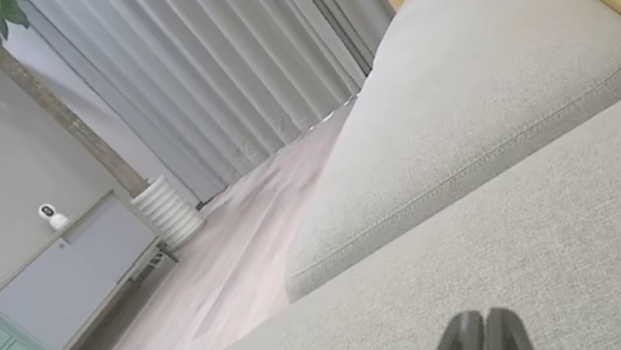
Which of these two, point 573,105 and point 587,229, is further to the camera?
point 573,105

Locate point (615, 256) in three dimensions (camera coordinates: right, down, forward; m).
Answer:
(0.144, 0.036, 0.255)

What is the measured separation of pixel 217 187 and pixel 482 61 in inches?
152.24

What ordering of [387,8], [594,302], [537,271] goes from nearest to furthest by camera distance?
[594,302], [537,271], [387,8]

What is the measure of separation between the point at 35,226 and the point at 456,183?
124.67 inches

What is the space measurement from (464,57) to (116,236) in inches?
105.31

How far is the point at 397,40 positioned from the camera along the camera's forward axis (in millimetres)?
1693

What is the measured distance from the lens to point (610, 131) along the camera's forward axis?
37.5cm

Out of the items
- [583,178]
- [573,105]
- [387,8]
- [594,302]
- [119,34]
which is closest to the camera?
[594,302]

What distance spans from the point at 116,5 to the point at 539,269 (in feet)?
13.894

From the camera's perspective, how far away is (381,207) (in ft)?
2.331

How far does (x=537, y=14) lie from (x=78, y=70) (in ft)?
13.054

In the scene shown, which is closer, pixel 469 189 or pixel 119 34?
pixel 469 189

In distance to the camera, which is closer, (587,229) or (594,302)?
(594,302)

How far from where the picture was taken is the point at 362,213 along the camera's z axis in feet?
2.393

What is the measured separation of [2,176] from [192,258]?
101.8cm

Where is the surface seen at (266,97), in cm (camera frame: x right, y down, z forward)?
(-26.0, -49.6, 421.3)

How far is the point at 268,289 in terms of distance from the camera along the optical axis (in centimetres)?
196.5

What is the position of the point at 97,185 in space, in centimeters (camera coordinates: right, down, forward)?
(-120.4, 9.0, 388.8)

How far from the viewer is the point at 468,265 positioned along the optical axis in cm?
35.1

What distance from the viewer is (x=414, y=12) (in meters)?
1.993

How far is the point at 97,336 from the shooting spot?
320.4 centimetres

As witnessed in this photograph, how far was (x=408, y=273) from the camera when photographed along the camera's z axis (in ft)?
1.342
